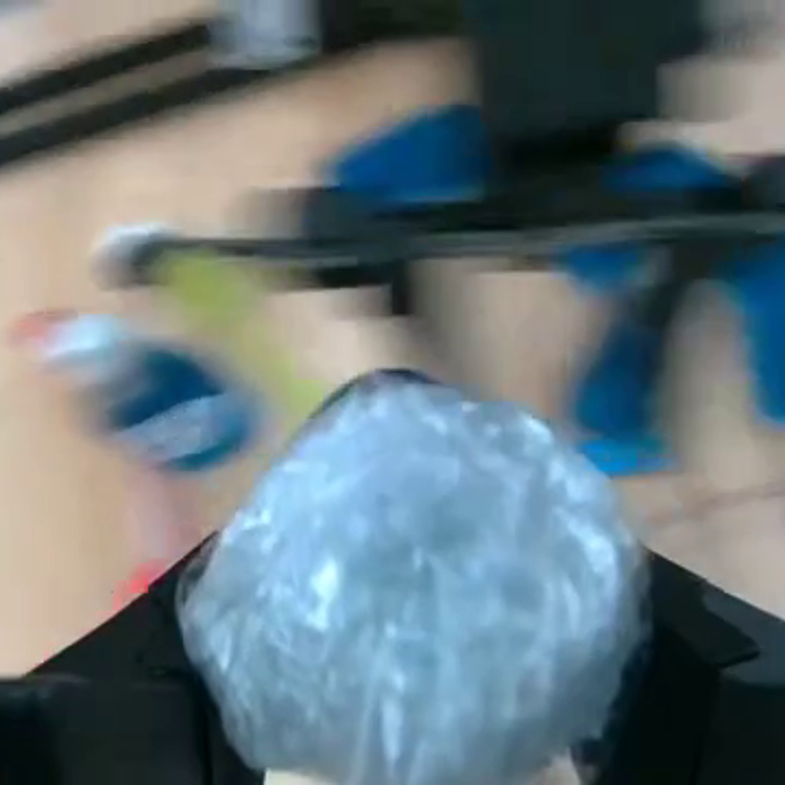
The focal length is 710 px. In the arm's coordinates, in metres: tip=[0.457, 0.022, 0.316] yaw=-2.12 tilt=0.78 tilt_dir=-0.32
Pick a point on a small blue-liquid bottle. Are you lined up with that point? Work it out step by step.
Small blue-liquid bottle: at (411, 578)
Spot straight below the gripper: (393, 522)
Error right in the image ~ 0.007 m
Error up in the image ~ -0.015 m
Image right, in the arm's axes = (cos(yaw), sin(yaw)) = (cos(-2.12), sin(-2.12)) = (-0.522, -0.853)
Image up, in the arm's axes = (-sin(yaw), cos(yaw)) = (0.853, -0.522)
Move = error right * image right + error up * image up = 0.007 * (-0.522, -0.853) + (-0.015) * (0.853, -0.522) = (-0.016, 0.002) m
Goal = tip + move = (0.457, 0.022) + (-0.016, 0.002) = (0.441, 0.024) m
Length of the move = sqrt((-0.016)**2 + 0.002**2) = 0.016 m
Lined up (within 0.02 m)? 0.016 < 0.02, so yes
